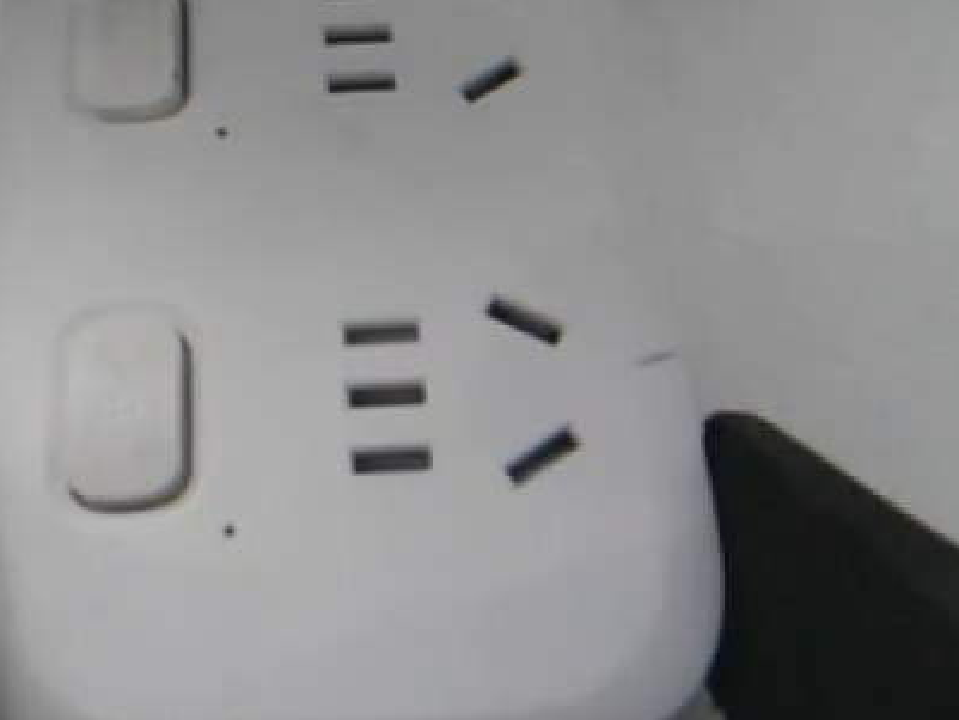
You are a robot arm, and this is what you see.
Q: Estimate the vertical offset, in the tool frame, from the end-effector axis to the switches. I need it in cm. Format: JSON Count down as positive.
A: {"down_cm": -1.9}
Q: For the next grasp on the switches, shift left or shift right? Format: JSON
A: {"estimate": "left"}
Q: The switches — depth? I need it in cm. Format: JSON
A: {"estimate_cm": 10.7}
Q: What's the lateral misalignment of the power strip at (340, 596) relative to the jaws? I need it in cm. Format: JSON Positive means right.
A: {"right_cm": -0.1}
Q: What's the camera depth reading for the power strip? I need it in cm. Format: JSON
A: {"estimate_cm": 10.0}
